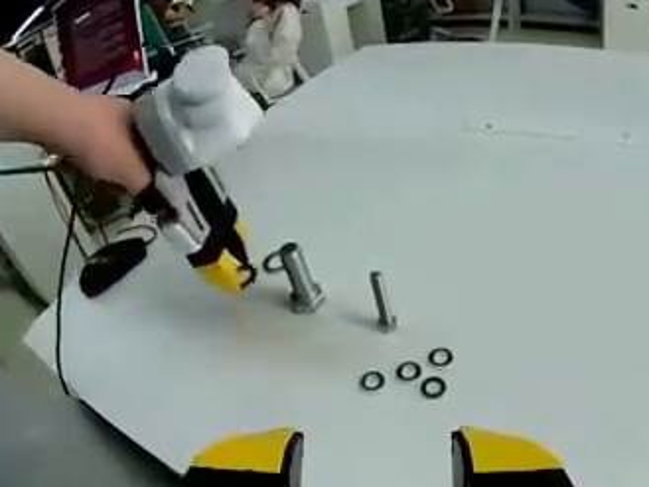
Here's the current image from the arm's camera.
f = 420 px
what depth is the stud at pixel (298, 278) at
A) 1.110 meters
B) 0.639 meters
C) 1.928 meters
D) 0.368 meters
D
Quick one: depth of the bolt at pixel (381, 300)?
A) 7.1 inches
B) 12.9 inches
B
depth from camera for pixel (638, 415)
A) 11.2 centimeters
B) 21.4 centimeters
B
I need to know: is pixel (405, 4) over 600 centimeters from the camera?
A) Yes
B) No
B
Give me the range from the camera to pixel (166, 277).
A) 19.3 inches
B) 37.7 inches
A
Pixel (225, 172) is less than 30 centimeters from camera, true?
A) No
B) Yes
A
